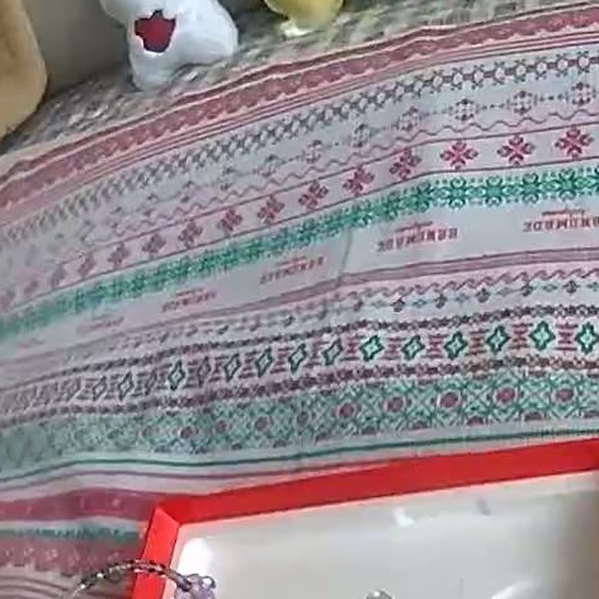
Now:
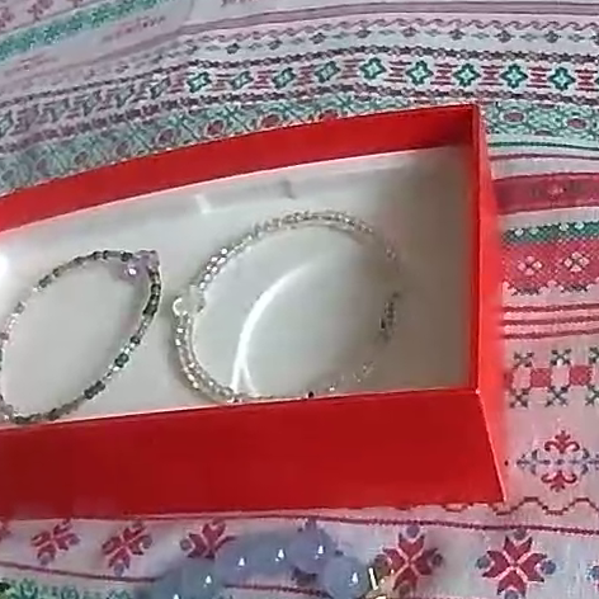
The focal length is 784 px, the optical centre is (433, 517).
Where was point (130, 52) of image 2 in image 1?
[292, 299]
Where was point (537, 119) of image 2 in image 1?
out of view
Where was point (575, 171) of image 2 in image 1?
out of view
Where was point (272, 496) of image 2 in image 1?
out of view
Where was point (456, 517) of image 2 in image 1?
out of view
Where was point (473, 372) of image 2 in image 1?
out of view
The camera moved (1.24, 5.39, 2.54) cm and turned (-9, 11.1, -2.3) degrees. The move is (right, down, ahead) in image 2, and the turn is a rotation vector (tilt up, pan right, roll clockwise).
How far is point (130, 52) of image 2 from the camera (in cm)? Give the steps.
In image 1: (292, 299)
Lens distortion: too large to triangulate
Depth by eye ≈ 30.2 cm
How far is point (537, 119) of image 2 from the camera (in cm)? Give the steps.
In image 1: out of view, so can't triangulate
Depth by eye ≈ 24.7 cm
